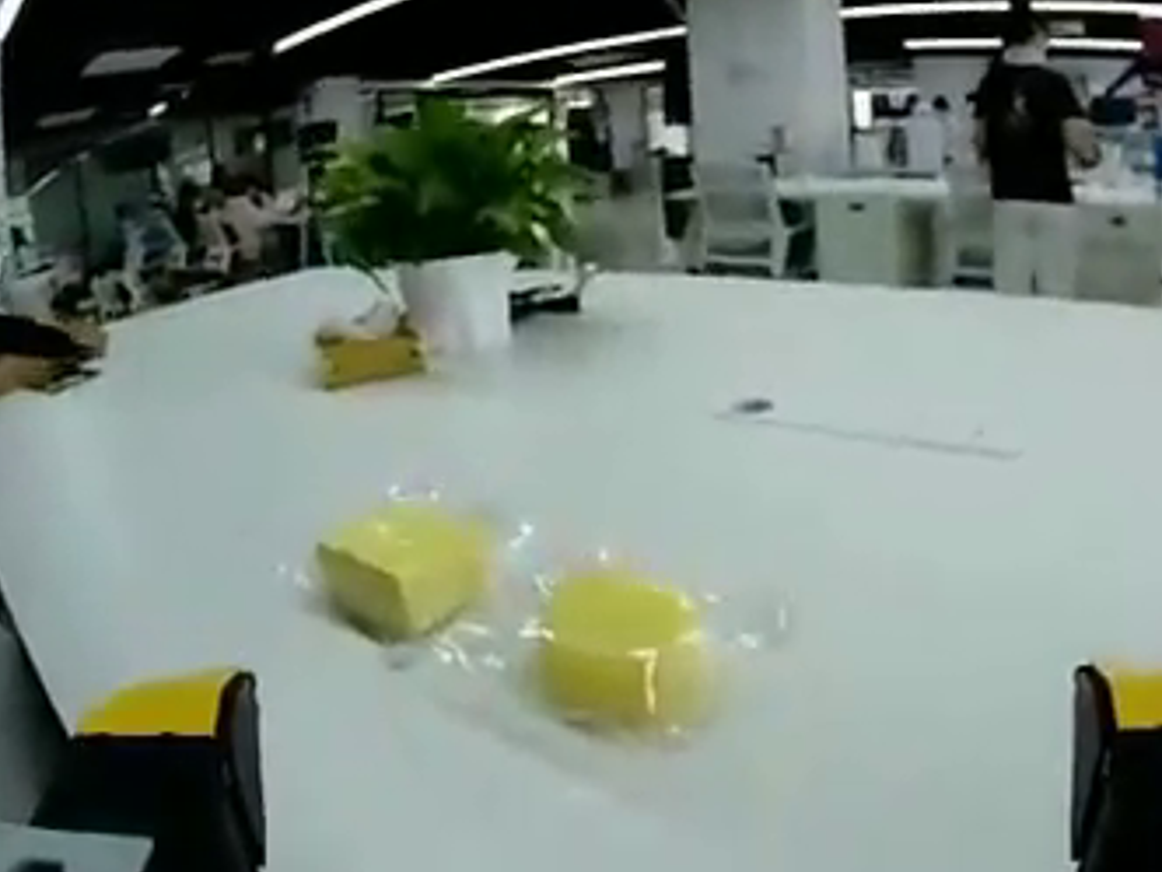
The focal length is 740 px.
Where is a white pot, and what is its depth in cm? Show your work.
Pixel: (460, 295)
Edge pixels: (404, 302), (509, 302)
Size in the image = 509 - 404 = 105 px
Real size ~ 13.6 cm
Depth = focal length * real size / size in the image = 740 * 13.6 / 105 = 95.8 cm
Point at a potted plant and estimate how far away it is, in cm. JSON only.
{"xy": [453, 194], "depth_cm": 86.0}
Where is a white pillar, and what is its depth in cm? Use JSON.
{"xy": [764, 19], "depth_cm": 538.0}
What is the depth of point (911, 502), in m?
0.484
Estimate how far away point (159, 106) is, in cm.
485.4
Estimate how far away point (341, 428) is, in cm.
69.6
